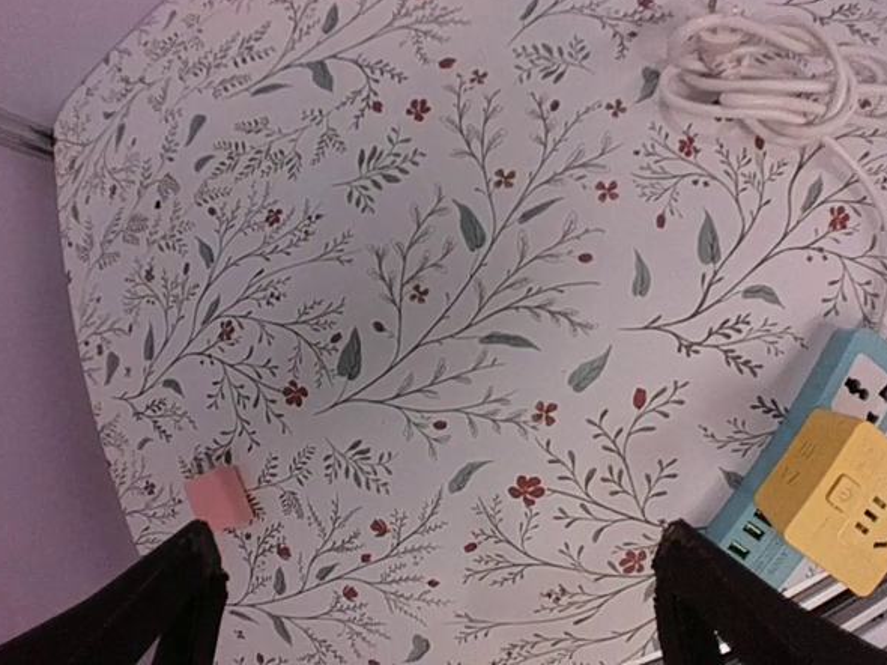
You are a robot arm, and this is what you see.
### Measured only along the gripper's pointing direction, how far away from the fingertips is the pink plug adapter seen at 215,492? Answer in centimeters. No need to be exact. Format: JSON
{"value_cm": 17}

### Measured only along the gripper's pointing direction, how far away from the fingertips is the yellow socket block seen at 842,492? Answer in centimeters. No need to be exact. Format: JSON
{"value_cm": 4}

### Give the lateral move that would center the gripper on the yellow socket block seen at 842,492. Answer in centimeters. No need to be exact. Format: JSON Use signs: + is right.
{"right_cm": 16}

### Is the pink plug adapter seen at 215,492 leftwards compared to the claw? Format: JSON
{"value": true}

